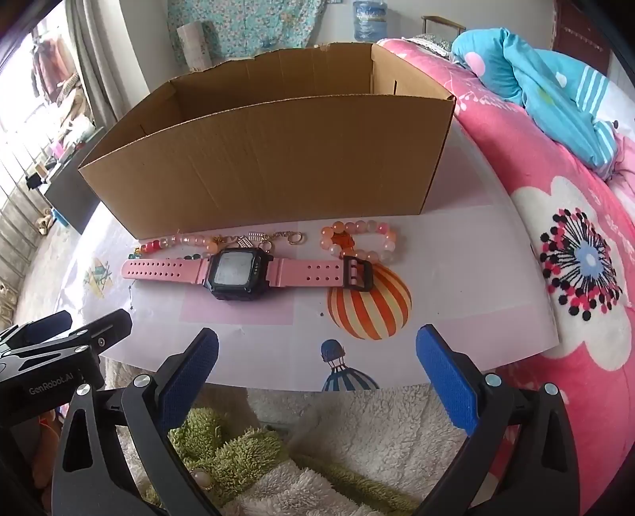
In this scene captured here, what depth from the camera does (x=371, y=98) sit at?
0.108 m

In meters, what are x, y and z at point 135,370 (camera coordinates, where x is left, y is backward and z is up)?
(0.159, -0.158, -0.095)

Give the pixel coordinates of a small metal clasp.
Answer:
[296,237]

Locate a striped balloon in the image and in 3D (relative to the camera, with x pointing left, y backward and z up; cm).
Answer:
[369,306], at (-3.8, -16.3, -3.0)

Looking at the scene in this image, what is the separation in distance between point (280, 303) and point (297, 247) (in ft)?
0.155

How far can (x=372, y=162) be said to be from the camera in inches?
5.96

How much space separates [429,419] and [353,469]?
7.7 cm

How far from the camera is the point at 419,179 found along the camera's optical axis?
0.531 ft

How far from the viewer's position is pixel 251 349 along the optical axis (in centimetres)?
15.5

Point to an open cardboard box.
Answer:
(270, 159)

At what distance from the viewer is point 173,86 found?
0.240 meters

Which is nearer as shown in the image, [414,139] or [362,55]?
[414,139]

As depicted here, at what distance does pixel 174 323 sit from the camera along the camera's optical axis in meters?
0.168

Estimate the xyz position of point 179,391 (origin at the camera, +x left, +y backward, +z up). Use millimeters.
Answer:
(49, -70, -47)

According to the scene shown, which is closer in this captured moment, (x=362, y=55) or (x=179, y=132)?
(x=179, y=132)

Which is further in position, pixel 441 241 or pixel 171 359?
pixel 441 241

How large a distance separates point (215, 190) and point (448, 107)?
0.169 m

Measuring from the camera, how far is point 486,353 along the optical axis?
0.133 meters

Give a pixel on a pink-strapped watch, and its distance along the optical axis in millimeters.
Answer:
(238, 270), 170 millimeters

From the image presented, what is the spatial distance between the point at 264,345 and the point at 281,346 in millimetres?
12

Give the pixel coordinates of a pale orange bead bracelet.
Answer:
(357,238)

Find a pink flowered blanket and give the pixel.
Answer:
(576, 254)

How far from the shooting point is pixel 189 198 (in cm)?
17.2
